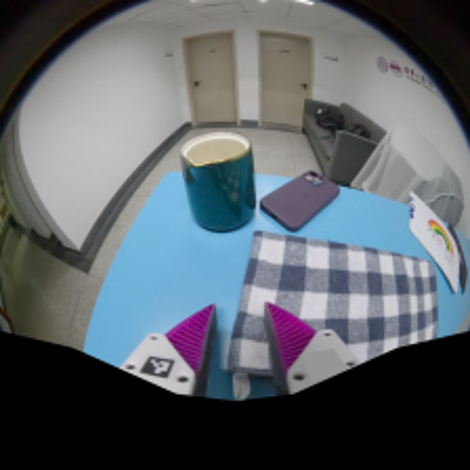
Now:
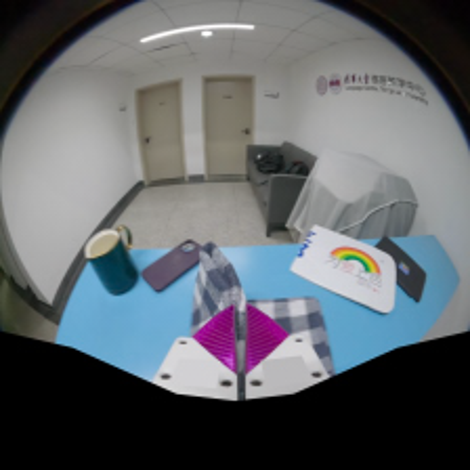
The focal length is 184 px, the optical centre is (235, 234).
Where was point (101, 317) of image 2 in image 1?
[192, 272]
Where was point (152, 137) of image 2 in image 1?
[201, 81]
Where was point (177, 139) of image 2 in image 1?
[230, 84]
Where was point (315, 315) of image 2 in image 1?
[433, 279]
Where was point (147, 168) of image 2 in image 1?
[196, 110]
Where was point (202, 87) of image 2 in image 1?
[257, 39]
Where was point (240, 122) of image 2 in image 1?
[298, 76]
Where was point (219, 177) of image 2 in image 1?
[273, 125]
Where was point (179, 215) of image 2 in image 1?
hidden
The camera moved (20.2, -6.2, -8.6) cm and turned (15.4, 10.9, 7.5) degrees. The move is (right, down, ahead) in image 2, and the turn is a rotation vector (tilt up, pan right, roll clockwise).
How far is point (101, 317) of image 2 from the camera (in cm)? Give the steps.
In image 1: (192, 272)
Lens distortion: too large to triangulate
Estimated depth ≈ 28.3 cm
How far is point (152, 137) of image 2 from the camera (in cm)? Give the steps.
In image 1: (201, 81)
Lens distortion: too large to triangulate
Estimated depth ≈ 307.1 cm
